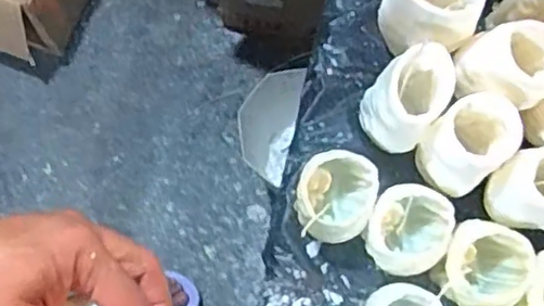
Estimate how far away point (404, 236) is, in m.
0.563
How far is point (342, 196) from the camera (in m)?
0.562
